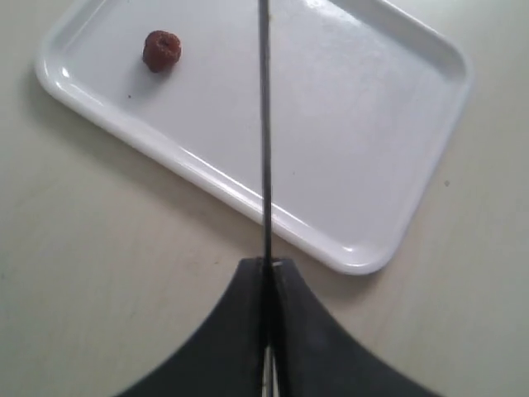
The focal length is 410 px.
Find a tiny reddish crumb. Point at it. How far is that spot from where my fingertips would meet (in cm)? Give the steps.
Where the fingertips would meet: at (268, 288), depth ≈ 12.0 cm
Tiny reddish crumb: at (162, 51), depth ≈ 25.9 cm
Forward = object depth - fingertip depth = 25.9 - 12.0 = 13.9 cm
Right of the fingertips ≈ -6.6 cm
Down from the fingertips ≈ -11.3 cm
Distance = √(forward² + right² + down²) = √(13.9² + (-6.6)² + (-11.3)²) = 19.1 cm
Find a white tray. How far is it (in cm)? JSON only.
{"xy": [369, 86], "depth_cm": 29.6}
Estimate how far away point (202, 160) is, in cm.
26.4
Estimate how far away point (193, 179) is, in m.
0.254
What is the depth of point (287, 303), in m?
0.089
